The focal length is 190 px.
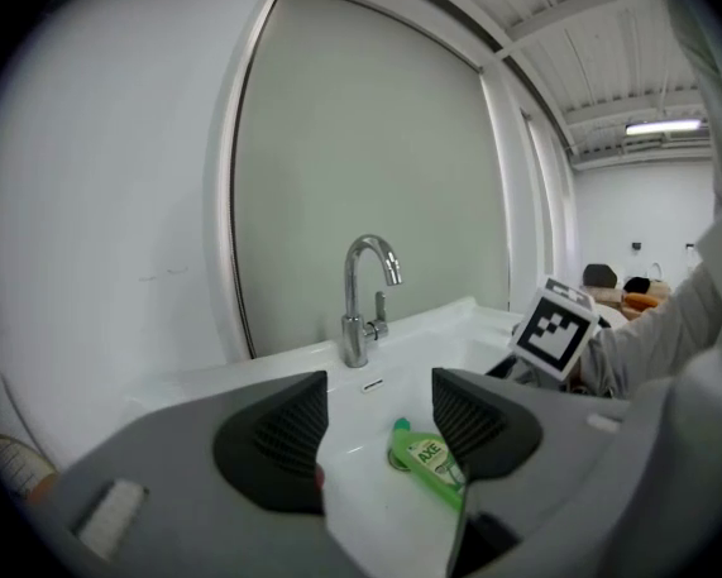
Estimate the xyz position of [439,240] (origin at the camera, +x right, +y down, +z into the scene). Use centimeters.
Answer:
(32.0, -19.7, 72.9)

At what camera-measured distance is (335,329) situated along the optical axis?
0.567 m

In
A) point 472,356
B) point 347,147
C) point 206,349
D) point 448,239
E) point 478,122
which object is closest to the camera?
point 206,349

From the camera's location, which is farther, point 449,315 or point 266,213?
point 449,315

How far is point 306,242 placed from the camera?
1.679 ft

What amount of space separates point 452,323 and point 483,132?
1.256 meters

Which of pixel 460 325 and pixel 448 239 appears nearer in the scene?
pixel 460 325

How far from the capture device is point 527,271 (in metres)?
1.000

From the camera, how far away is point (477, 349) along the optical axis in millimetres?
434

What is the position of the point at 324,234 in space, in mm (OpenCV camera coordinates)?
(-106, -155, 531)

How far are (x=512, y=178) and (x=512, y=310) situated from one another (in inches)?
36.34

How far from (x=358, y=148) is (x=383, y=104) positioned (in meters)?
0.271

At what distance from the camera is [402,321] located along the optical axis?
1.683 ft

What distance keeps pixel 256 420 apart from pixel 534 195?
1555 mm

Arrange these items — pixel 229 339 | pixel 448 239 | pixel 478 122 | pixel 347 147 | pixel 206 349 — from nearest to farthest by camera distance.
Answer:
pixel 206 349
pixel 229 339
pixel 347 147
pixel 448 239
pixel 478 122

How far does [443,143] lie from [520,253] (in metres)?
0.879

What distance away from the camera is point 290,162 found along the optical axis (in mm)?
463

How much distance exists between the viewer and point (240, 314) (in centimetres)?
45.7

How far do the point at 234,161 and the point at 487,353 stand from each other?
82.4cm

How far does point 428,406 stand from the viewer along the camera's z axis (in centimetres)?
39.4

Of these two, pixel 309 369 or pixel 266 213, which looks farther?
pixel 266 213

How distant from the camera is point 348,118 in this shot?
0.511 meters

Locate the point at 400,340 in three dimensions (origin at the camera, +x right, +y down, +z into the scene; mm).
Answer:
(100, 135, 479)
